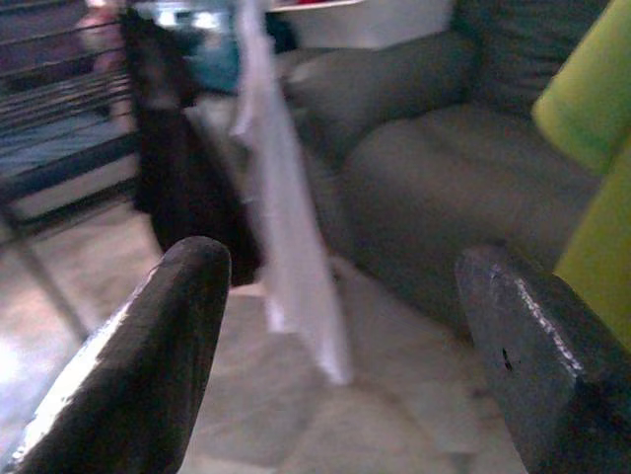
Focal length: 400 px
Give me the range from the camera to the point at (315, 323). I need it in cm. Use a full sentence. The estimated depth of the point at (315, 323) from the camera is 77.5 cm.
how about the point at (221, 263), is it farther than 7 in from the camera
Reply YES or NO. NO
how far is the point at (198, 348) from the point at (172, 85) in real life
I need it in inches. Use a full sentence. The segment joining the point at (172, 85) and the point at (198, 348) has a length of 20.3 in.
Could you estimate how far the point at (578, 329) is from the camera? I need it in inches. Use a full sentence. The point at (578, 329) has a depth from the camera of 2.4 in.
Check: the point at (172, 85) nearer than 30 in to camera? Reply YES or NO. YES
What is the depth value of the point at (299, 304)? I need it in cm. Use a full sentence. The z-distance from the camera to the point at (299, 304) is 73.0 cm.
